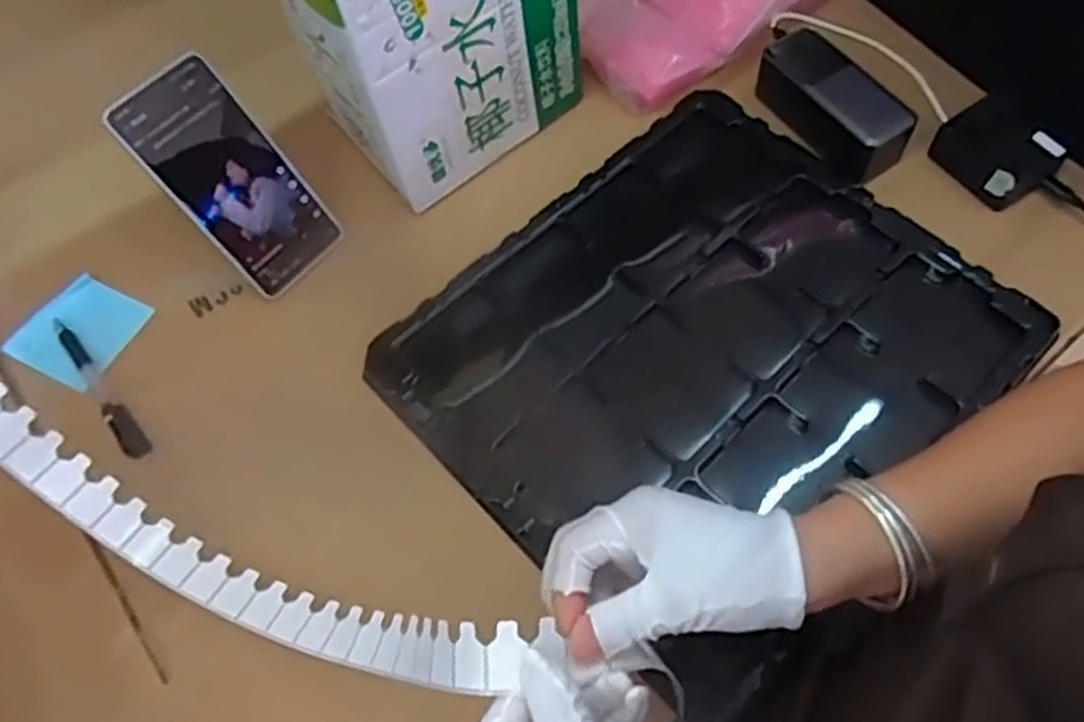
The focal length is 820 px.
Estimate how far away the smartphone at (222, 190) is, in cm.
58.0
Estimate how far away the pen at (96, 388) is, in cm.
57.2
